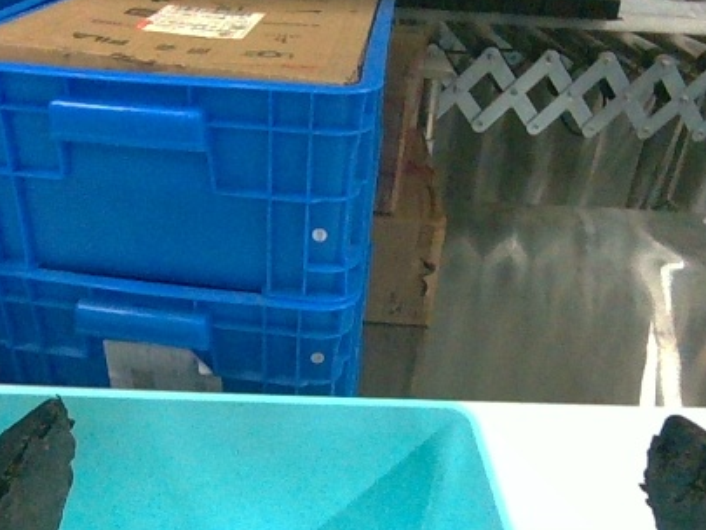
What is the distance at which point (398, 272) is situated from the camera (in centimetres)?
97.9

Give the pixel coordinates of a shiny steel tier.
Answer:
(565, 309)

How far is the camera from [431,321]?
1032mm

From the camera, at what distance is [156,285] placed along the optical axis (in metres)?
0.514

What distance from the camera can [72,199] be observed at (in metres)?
0.486

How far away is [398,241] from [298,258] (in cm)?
46.9

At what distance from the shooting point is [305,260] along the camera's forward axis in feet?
1.629

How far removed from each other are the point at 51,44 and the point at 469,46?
0.992 meters

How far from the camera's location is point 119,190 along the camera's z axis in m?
0.480

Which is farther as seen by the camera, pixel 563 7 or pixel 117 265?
pixel 563 7

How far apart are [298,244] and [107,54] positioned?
0.186 meters

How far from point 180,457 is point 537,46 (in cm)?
121.9

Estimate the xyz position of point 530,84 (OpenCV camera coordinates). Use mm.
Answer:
(333, -341, 1355)

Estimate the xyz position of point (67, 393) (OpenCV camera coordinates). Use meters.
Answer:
(-0.139, 0.063, 0.330)

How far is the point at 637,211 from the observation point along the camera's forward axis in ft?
4.737

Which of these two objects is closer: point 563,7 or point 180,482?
point 180,482

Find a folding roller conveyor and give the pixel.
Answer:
[600,89]

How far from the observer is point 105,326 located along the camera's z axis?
0.518m

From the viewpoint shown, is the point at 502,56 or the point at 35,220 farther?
the point at 502,56
